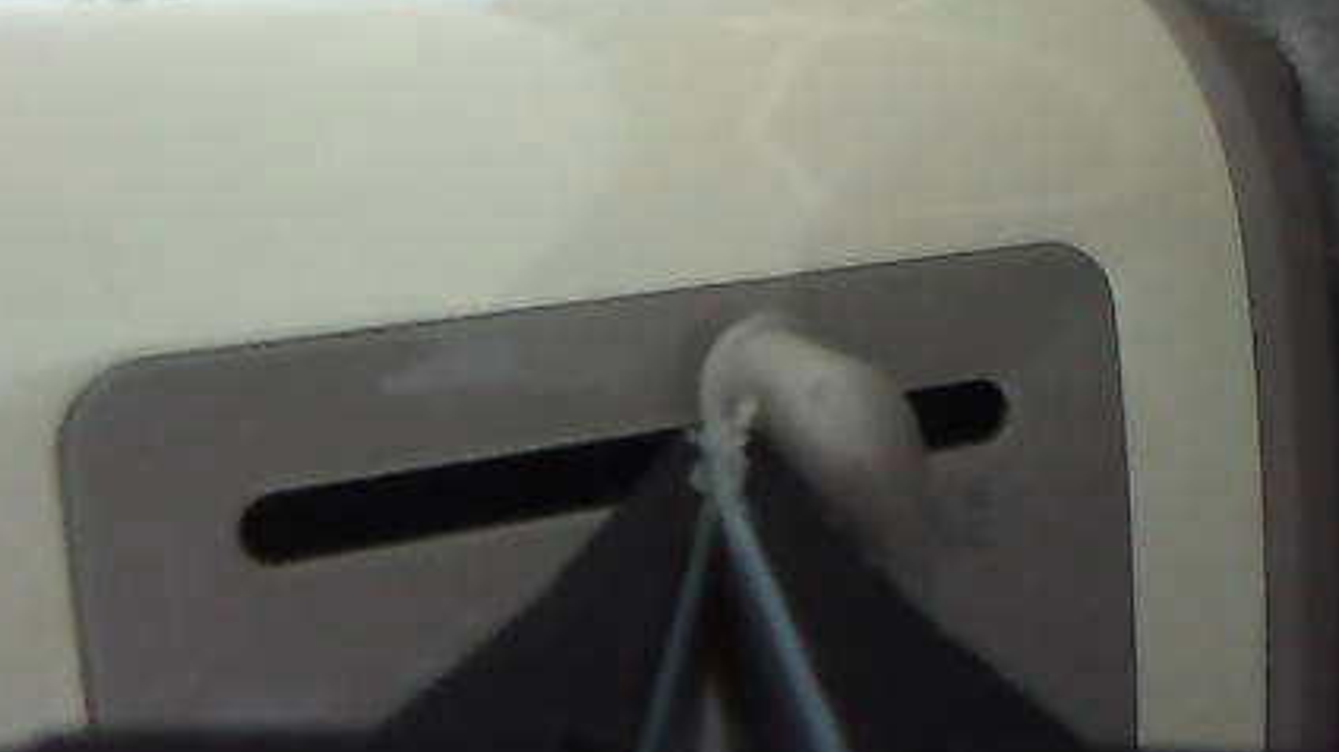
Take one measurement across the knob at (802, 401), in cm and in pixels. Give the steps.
Actual span: about 3.1 cm
Endpoints: (722, 331), (933, 517)
Span in the image = sqrt((933 - 722)^2 + (517 - 331)^2) = 281 px
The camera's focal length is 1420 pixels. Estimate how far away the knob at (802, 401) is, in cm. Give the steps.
Distance = focal length * actual span / span in the image = 1420 * 3.1 / 281 = 15.7 cm
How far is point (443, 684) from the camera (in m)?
0.086
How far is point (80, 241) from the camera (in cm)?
14.6
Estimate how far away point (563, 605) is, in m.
0.095
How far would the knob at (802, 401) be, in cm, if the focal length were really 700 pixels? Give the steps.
Distance = focal length * actual span / span in the image = 700 * 3.1 / 281 = 7.7 cm
